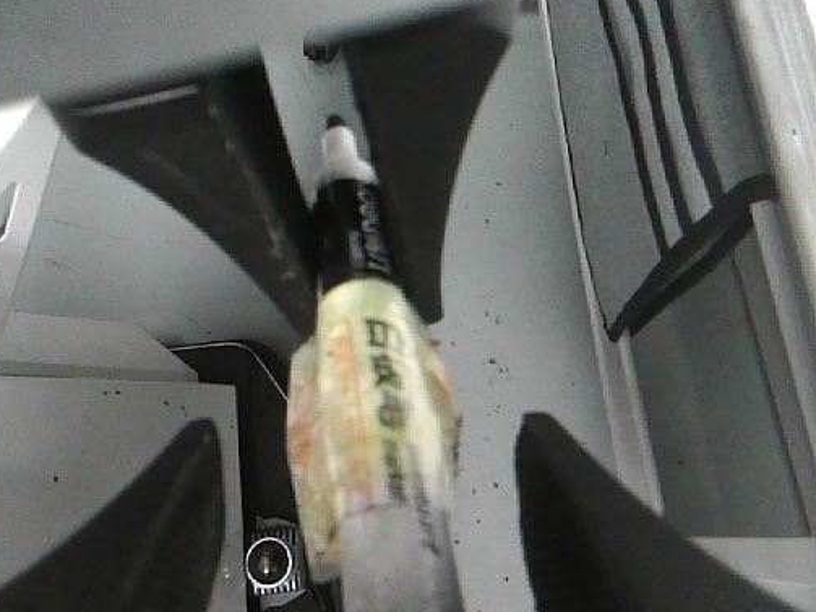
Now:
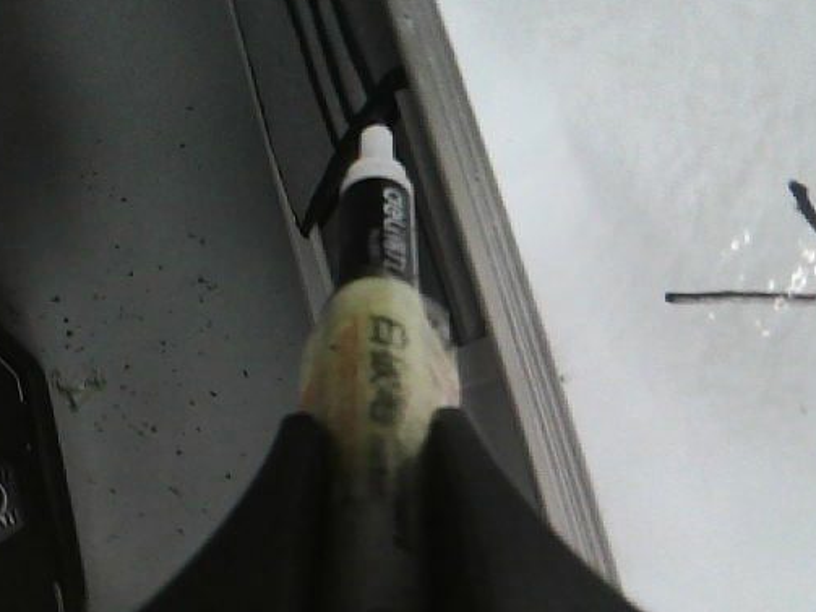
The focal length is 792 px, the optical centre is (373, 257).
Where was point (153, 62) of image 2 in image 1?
[467, 138]
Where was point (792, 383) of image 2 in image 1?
out of view
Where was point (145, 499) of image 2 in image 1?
hidden
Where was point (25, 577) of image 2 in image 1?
out of view
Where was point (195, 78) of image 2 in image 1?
[507, 155]
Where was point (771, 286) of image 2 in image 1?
out of view
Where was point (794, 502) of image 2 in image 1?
out of view
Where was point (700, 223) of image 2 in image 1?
out of view
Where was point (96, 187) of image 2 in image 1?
hidden
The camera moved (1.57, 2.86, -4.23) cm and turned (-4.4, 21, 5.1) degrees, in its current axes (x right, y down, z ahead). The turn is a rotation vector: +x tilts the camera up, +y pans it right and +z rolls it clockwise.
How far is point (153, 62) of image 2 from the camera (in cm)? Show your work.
In image 1: (467, 138)
Lens distortion: small
With the camera's turn undone = (467, 138) rotated by (4.4, -21, -5.1) degrees = (157, 75)
Parallax in y = 75 - 62 = 13 px
Pixels from centre = 75 - 257 = -182 px
Depth = (focal length · move down - pixels from centre · move ahead) / parallax = (792 · 2.86 - (-182) · (-4.23)) / 13 = (2265.12 - 769.86) / 13 = 1495.26 / 13 = 115.0 cm
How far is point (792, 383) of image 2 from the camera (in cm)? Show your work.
In image 1: out of view, so can't triangulate
Depth by eye ≈ 23.5 cm
